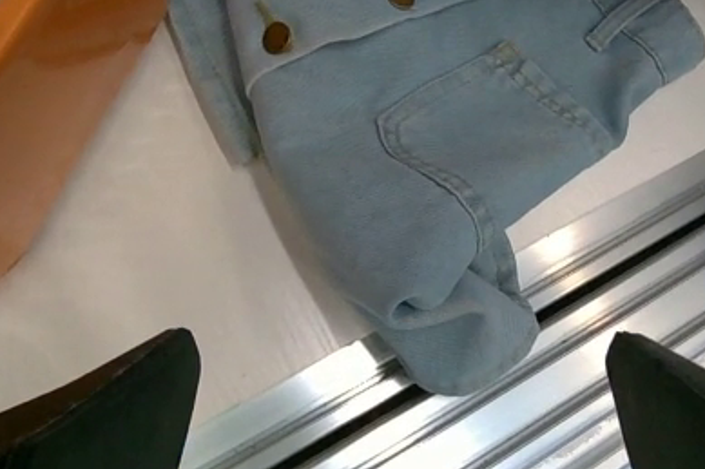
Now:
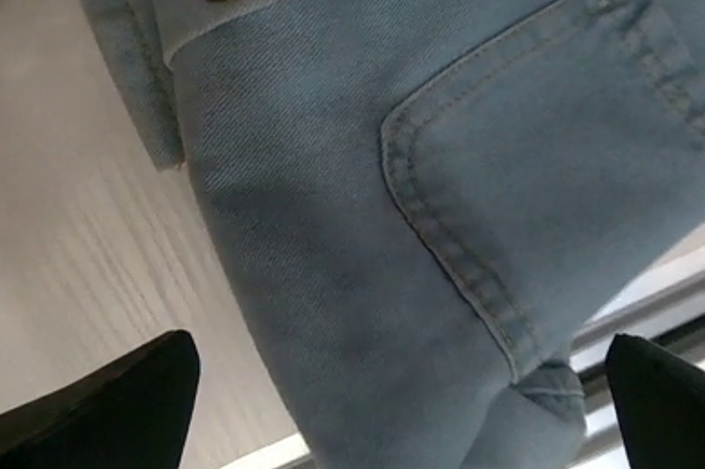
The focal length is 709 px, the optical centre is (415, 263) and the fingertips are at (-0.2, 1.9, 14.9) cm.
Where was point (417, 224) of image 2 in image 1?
[406, 162]
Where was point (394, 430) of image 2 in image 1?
[412, 252]
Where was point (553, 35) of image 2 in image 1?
[471, 79]
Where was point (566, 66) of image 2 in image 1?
[482, 94]
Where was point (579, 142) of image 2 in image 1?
[496, 127]
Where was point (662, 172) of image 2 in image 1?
[549, 137]
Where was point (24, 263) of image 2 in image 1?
[145, 234]
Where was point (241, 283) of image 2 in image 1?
[301, 195]
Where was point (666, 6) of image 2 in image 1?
[535, 62]
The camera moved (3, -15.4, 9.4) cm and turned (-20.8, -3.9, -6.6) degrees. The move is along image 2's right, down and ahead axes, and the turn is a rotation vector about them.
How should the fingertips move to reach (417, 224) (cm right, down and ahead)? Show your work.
Same point in image 1: (406, 162)
Lens distortion: small
Without the rotation = (406, 162) rotated by (20.8, 3.9, 6.6) degrees = (486, -126)
Parallax in y = -126 - 224 = -350 px
Pixels from centre = -126 - 263 = -389 px
Depth = (focal length · move down - pixels from centre · move ahead) / parallax = (709 · (-15.4) - (-389) · 9.4) / (-350) = (-10918.6 - (-3656.6)) / (-350) = -7262 / (-350) = 20.7 cm
Right of the camera = (x - centre x) · depth / focal length = (417 - 415) · 20.7 / 709 = 0.1 cm
Down from the camera = (y - centre y) · depth / focal length = (224 - 263) · 20.7 / 709 = -1.1 cm
From the fingertips = (right, down, depth) - fingertips = (0.1, -1.1, 20.7) - (-0.2, 1.9, 14.9) = (0.3, -3.0, 5.8) cm
If I closed now, would that point be between the fingertips? no
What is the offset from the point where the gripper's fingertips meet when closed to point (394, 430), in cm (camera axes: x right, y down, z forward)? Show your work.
Same point in image 1: (412, 252)
Lens distortion: small
Without the rotation = (412, 252) rotated by (20.8, 3.9, 6.6) degrees = (480, -16)
Parallax in y = -16 - 430 = -446 px
Pixels from centre = -16 - 263 = -279 px
Depth = (focal length · move down - pixels from centre · move ahead) / parallax = (709 · (-15.4) - (-279) · 9.4) / (-446) = (-10918.6 - (-2622.6)) / (-446) = -8296 / (-446) = 18.6 cm
Right of the camera = (x - centre x) · depth / focal length = (394 - 415) · 18.6 / 709 = -0.6 cm
Down from the camera = (y - centre y) · depth / focal length = (430 - 263) · 18.6 / 709 = 4.4 cm
From the fingertips = (right, down, depth) - fingertips = (-0.6, 4.4, 18.6) - (-0.2, 1.9, 14.9) = (-0.4, 2.5, 3.7) cm
If I closed now, would that point be between the fingertips? no
